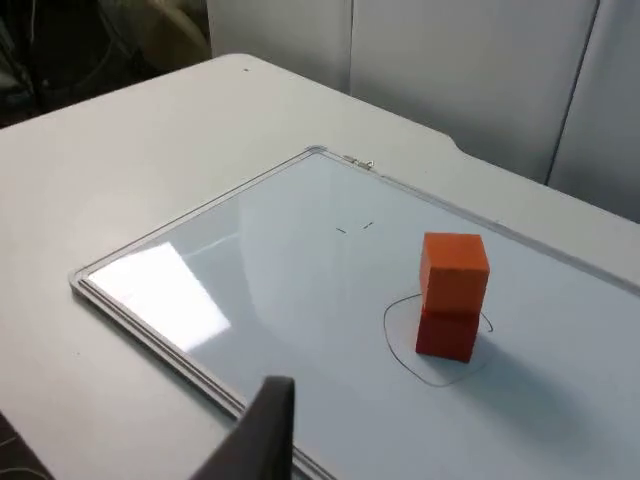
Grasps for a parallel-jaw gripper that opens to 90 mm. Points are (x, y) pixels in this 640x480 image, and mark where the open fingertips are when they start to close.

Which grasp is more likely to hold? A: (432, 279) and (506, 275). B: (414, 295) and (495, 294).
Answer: B

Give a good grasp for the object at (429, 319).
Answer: [[409, 276], [493, 282]]

